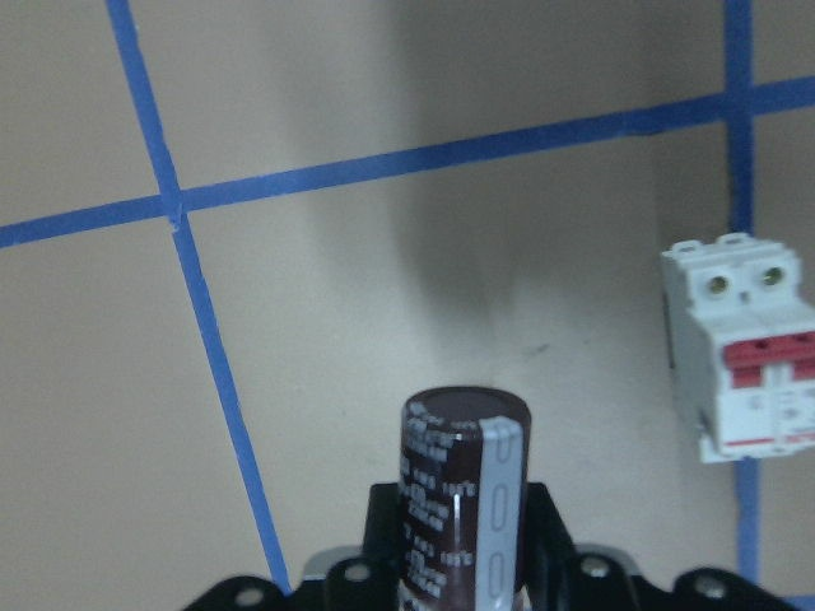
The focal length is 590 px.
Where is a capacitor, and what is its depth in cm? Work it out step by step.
Location: (465, 433)
Opposite edges: (399, 497), (523, 502)
Apparent span = sqrt((523 - 399)^2 + (502 - 497)^2) = 124 px
Real span ≈ 3.0 cm
Depth = focal length * real span / apparent span = 590 * 3.0 / 124 = 14.3 cm
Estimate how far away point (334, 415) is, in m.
0.27
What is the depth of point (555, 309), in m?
0.24
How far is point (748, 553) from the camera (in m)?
0.26
